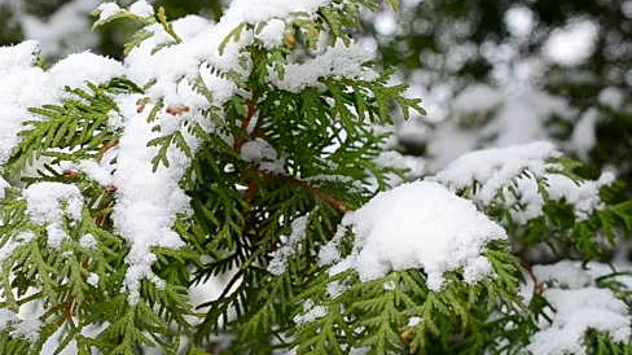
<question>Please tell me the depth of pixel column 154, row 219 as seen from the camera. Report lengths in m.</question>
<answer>I'd estimate 0.506 m.</answer>
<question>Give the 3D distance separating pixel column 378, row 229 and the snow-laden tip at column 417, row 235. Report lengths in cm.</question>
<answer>Somewhere around 1.7 cm.</answer>
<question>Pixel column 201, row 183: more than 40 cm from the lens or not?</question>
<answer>Yes.</answer>
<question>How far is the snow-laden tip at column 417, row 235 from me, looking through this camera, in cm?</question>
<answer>That's 50.1 cm.</answer>
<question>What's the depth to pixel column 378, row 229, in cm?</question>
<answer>I'd estimate 51.0 cm.</answer>
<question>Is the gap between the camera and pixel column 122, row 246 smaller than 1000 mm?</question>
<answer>Yes.</answer>
